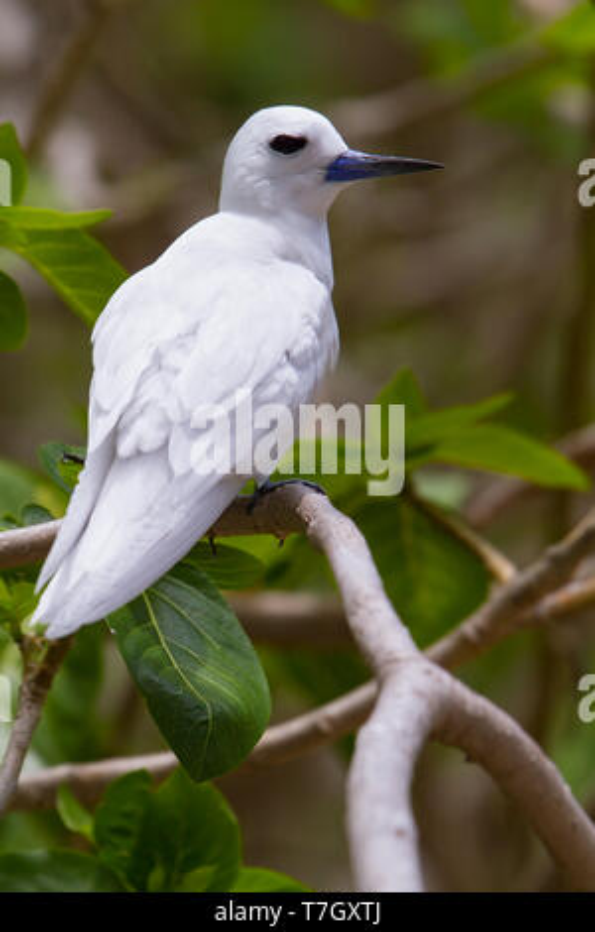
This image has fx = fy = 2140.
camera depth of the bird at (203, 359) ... 75.0 centimetres.
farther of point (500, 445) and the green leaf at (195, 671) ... Point (500, 445).
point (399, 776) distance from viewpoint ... 56.6 centimetres.
